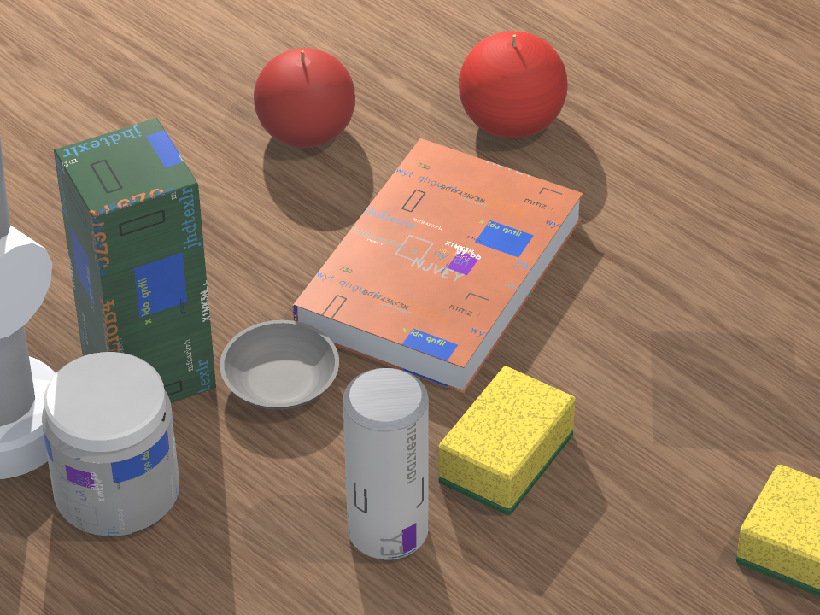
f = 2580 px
What is the depth value of the book at pixel (440, 264) in feet? Just the number.
6.0
How far away does the sponge at pixel (506, 440) sit from the point where this was shot in feet? Just the number.
5.6
Is the can at pixel (386, 463) more in the foreground than point (496, 111)?
Yes
Guess how far the jar at pixel (110, 444) is from the lens. I need it in feet. Just the number.
5.3
Which is closer to where the photo was taken from, point (128, 118) or point (588, 498)?
point (588, 498)
Depth comparison between point (176, 256) and point (447, 43): which is farther?
point (447, 43)
Report the depth value at point (609, 248). I need it in feet. Just the number.
6.2
What depth does the camera see point (77, 581) at in feet? Just the number.
5.5
